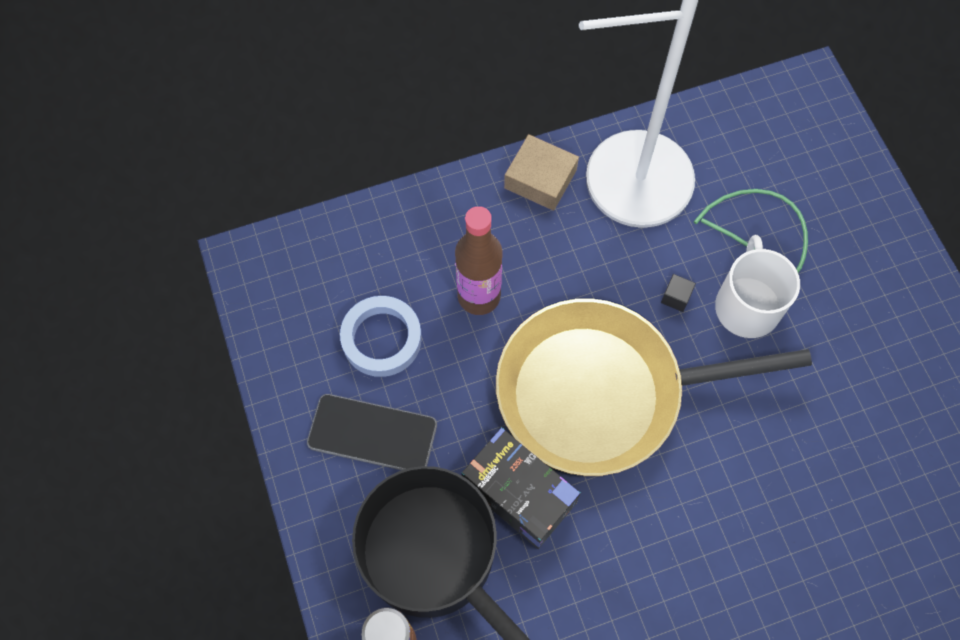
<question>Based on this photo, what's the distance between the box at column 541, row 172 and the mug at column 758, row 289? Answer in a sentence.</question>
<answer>The segment joining the box at column 541, row 172 and the mug at column 758, row 289 has a length of 1.1 feet.</answer>
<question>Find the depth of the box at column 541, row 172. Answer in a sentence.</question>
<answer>The picture puts the box at column 541, row 172 at a depth of 4.8 feet.</answer>
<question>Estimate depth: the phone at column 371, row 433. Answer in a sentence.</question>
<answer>Along the camera's viewing axis, the phone at column 371, row 433 is 4.4 feet out.</answer>
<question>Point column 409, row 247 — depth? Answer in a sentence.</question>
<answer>Measured from the camera, point column 409, row 247 is 4.8 feet away.</answer>
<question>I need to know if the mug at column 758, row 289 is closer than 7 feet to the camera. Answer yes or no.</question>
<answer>yes</answer>
